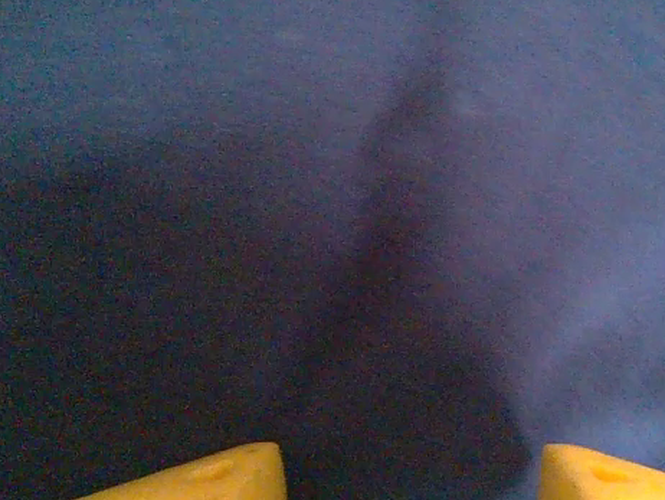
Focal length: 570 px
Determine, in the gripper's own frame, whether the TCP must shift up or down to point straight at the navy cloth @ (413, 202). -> up
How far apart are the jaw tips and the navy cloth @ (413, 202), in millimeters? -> 49 millimeters
